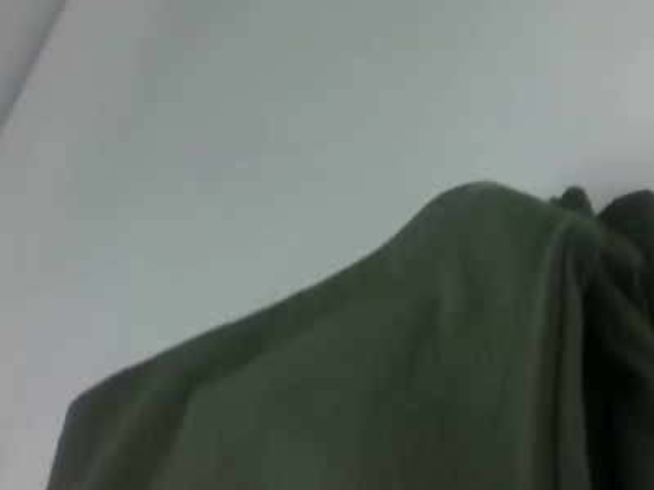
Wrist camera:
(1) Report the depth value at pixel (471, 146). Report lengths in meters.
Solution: Somewhere near 0.368 meters.
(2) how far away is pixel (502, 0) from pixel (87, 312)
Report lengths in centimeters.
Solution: roughly 28.0 centimeters
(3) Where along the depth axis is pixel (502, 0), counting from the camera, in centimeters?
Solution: Around 40.9 centimeters.
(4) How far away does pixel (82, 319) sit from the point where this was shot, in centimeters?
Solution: The depth is 54.4 centimeters.
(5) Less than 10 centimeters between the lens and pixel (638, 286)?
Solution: no
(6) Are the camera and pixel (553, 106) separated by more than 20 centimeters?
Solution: yes
